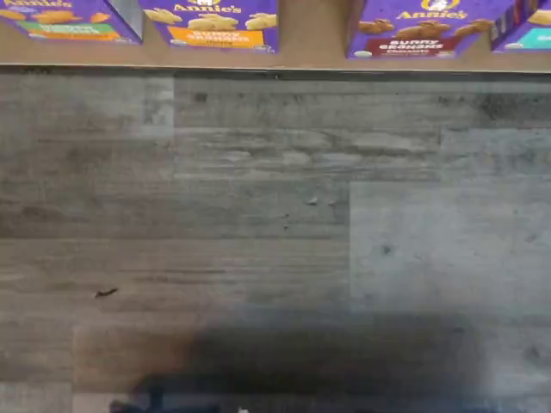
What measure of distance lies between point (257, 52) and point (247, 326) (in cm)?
36.8

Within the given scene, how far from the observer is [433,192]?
0.73 metres

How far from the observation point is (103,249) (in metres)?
0.73

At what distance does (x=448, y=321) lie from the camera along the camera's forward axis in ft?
2.38

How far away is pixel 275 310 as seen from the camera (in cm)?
72.9

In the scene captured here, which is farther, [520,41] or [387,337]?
[387,337]

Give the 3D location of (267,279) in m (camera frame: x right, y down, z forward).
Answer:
(-0.022, 0.089, 0.729)

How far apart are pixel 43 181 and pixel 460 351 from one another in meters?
0.63

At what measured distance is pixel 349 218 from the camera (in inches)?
28.66

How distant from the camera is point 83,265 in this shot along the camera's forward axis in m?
0.73

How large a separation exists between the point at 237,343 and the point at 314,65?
15.36 inches

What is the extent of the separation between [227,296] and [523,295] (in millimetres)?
412

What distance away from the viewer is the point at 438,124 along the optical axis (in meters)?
0.73

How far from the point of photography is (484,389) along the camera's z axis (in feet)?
2.38

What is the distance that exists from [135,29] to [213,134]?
171mm

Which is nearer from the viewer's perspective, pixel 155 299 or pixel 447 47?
pixel 447 47

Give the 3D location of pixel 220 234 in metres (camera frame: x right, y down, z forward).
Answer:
(-0.087, 0.026, 0.730)

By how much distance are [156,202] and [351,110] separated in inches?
11.95

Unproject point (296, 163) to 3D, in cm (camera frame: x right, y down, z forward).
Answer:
(1.9, -7.5, 72.9)

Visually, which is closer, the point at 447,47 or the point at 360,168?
the point at 447,47

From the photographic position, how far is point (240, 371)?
728mm
